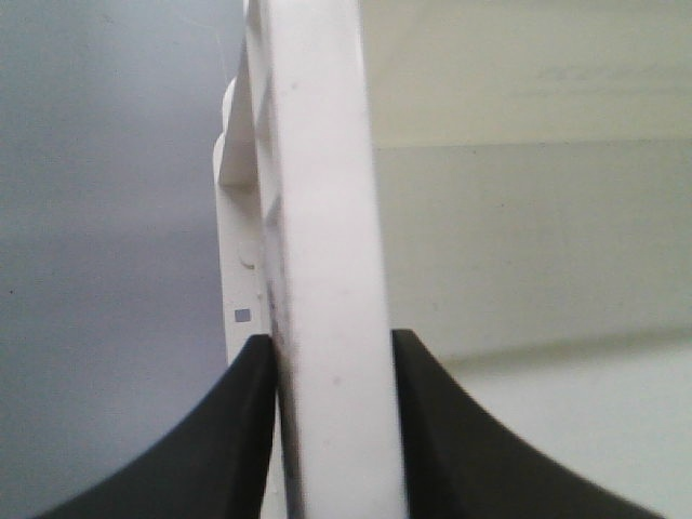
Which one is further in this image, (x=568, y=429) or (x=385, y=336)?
(x=568, y=429)

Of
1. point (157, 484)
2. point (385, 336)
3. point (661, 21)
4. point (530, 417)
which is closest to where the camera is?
point (157, 484)

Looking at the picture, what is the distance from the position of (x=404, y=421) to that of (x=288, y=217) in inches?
1.70

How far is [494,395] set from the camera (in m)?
0.31

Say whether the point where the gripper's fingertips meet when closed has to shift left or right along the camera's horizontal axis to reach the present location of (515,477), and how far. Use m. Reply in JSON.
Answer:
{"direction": "right", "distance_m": 0.022}

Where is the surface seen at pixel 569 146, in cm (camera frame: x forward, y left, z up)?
(36.5, -15.9, 6.1)

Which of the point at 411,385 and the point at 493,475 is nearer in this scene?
the point at 493,475

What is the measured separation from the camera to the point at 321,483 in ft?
0.26

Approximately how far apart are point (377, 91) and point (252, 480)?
0.20 meters

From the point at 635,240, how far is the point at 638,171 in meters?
0.05

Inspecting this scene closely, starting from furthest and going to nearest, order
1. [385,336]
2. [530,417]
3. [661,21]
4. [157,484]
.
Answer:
[530,417] → [661,21] → [385,336] → [157,484]

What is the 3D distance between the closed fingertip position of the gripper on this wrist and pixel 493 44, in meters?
0.16

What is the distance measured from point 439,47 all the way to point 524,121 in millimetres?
131

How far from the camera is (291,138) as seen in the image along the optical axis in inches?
3.43

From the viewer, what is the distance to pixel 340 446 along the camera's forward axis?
81mm

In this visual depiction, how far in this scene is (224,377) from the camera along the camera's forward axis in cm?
9.5

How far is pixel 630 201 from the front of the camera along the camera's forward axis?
0.37 metres

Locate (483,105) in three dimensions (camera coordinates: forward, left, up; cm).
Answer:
(29.3, -8.1, 7.1)

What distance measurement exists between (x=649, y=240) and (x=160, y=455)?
1.237ft

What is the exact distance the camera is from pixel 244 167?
0.947 ft

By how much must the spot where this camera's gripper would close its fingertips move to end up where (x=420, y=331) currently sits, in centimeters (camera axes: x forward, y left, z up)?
(19.7, -5.1, -2.6)

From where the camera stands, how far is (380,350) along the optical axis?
0.08 m

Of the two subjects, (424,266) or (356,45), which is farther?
(424,266)

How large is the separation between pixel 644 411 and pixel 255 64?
33.4 cm

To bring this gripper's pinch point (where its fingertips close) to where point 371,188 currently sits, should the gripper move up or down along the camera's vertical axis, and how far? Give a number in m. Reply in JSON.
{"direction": "up", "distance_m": 0.038}

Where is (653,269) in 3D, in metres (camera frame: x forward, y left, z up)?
(0.360, -0.213, -0.022)

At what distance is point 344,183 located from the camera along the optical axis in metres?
0.09
